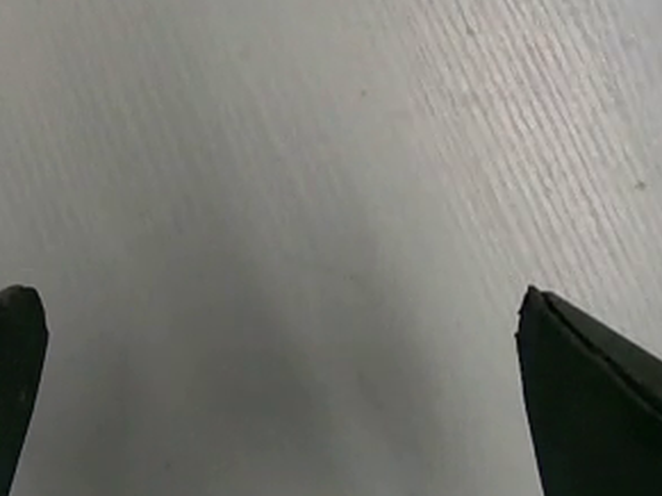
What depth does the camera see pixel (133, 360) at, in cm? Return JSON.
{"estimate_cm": 26.6}

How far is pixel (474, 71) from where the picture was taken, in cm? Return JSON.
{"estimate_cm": 25.2}

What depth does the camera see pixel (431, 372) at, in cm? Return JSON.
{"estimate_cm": 26.2}

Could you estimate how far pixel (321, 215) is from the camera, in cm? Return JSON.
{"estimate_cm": 25.9}

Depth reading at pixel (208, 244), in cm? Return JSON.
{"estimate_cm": 26.2}

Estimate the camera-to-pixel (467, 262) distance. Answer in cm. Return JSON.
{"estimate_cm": 25.8}

